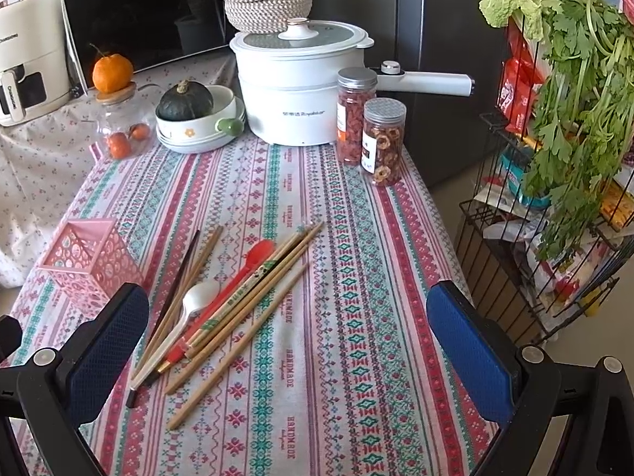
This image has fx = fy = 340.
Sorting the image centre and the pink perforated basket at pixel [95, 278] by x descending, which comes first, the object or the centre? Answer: The centre.
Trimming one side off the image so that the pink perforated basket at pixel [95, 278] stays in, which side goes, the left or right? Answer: Right.
